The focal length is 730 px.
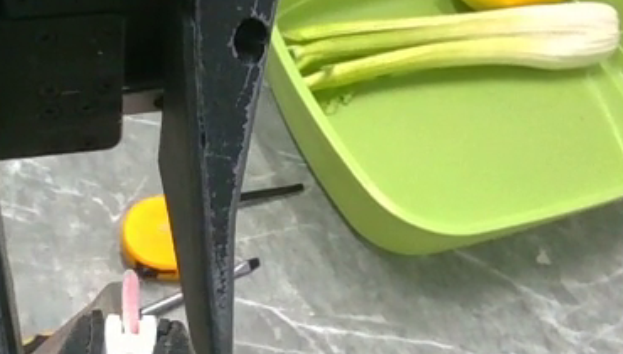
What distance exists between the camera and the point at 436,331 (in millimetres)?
525

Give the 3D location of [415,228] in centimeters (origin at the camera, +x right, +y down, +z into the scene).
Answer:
(6.1, 3.3, 47.3)

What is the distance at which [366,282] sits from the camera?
0.531 m

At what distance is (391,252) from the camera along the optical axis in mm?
536

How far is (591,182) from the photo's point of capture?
635mm

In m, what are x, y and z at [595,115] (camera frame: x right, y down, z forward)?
(0.232, -0.049, 0.678)

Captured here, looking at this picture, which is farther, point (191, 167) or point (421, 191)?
point (421, 191)

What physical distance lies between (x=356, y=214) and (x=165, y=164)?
1.117 ft

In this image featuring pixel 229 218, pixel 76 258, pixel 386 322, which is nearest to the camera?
pixel 229 218

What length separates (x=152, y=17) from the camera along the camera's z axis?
174mm

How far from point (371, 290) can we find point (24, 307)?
24.1 centimetres

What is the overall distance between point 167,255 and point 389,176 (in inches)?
7.67

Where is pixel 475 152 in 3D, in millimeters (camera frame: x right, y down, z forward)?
(126, -18, 622)

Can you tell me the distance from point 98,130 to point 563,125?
535mm

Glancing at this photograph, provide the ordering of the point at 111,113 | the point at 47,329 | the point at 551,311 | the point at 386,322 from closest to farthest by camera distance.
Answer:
the point at 111,113 → the point at 47,329 → the point at 386,322 → the point at 551,311

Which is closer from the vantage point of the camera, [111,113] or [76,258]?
[111,113]

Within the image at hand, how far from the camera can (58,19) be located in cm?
16.2

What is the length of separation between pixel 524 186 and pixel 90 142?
473 mm

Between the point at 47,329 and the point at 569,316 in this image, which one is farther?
the point at 569,316

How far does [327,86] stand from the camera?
0.595 meters

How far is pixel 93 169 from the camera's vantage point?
52.1 cm

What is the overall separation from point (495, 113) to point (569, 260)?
136 millimetres

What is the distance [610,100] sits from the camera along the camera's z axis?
69.3 cm
